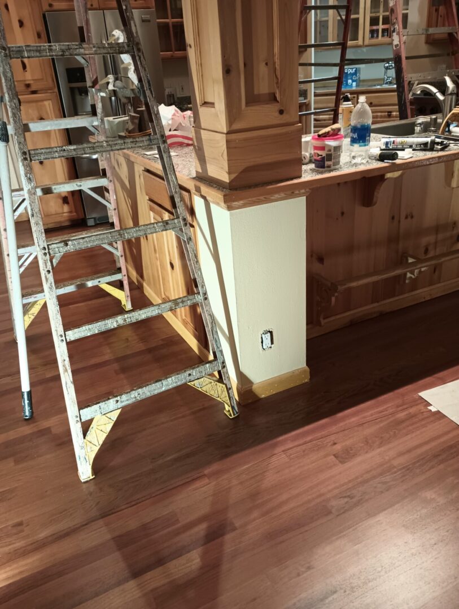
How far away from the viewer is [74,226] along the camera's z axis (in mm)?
4492

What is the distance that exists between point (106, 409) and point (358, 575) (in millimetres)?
916

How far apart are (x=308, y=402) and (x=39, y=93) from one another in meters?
3.35

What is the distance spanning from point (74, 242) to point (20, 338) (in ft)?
1.95

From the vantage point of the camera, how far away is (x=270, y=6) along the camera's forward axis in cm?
154

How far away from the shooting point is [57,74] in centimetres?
393

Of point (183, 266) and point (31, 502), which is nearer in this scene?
point (31, 502)

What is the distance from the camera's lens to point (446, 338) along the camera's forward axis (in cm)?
238

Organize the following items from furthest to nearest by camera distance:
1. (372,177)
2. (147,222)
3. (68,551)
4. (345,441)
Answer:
(147,222)
(372,177)
(345,441)
(68,551)

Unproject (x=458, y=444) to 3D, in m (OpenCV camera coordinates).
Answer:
(0.80, 0.49, 1.74)

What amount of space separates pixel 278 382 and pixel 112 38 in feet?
6.12

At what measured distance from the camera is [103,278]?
2.48m

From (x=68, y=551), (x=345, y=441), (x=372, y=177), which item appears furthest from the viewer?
(x=372, y=177)

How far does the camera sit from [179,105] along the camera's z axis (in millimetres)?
4879

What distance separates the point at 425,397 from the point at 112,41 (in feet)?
7.39

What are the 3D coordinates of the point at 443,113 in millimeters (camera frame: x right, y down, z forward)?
(1133, -1012, 2648)

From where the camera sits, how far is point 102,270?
3430 millimetres

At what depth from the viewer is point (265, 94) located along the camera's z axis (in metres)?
1.64

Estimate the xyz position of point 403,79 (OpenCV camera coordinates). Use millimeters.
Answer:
(1040, -1341, 2982)

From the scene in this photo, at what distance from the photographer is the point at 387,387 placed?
6.79ft

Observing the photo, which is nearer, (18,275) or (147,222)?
(18,275)

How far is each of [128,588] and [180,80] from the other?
4.92 m

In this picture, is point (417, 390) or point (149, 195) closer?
point (417, 390)
